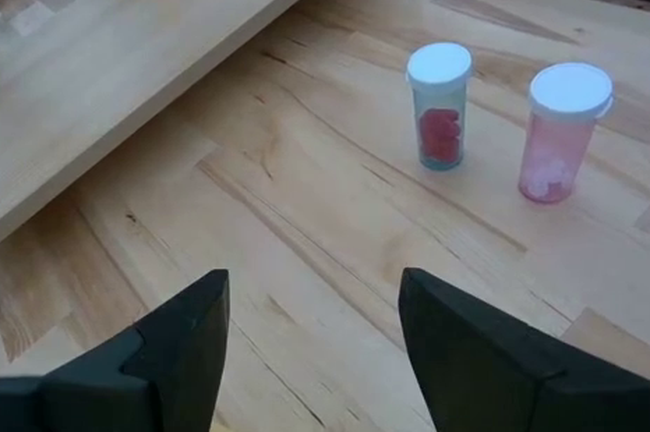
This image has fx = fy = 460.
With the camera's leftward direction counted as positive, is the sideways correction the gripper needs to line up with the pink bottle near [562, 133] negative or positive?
negative
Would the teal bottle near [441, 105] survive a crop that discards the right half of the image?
no
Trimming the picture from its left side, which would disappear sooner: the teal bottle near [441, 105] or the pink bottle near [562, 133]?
the teal bottle
